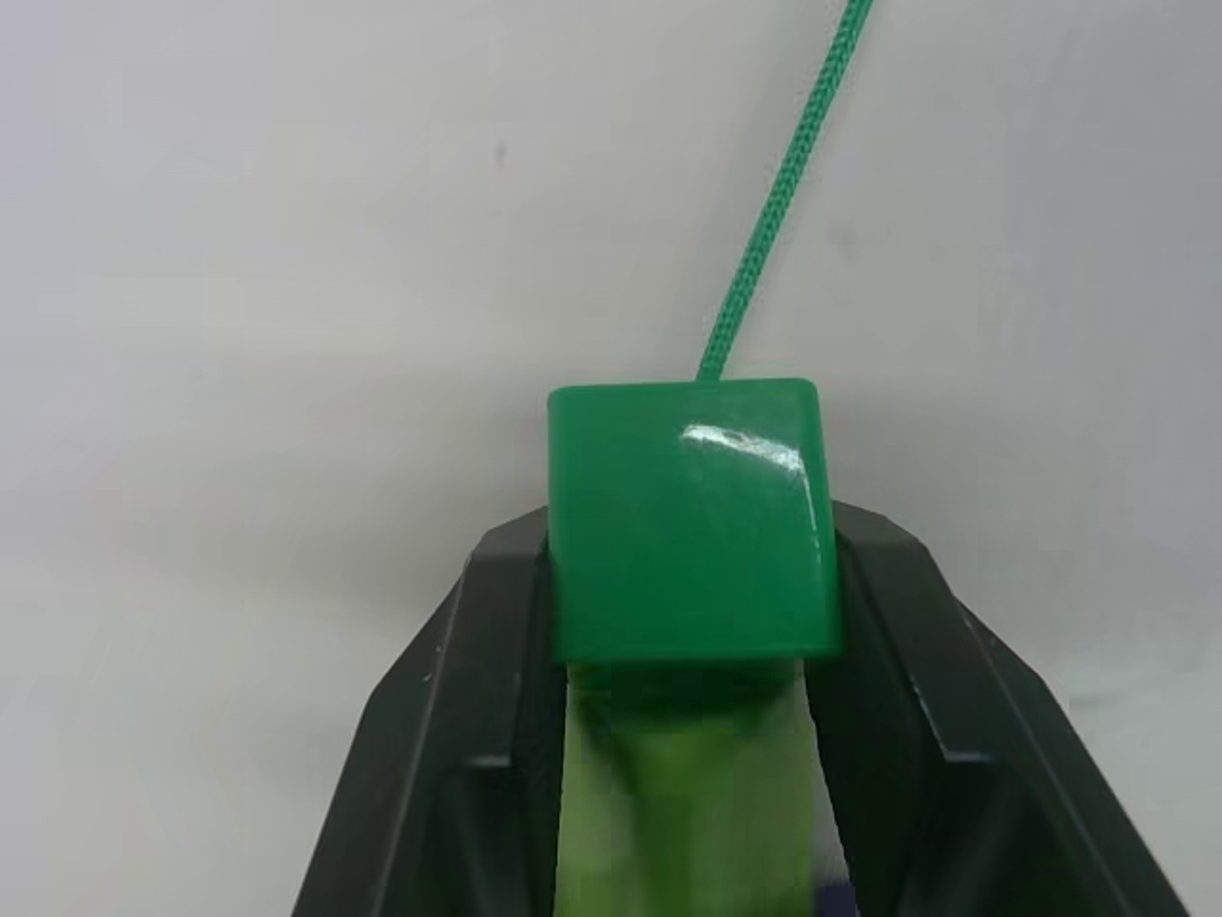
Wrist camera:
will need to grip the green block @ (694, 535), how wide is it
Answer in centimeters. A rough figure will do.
3 cm
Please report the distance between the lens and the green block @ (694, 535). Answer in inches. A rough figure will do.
3 in or so.
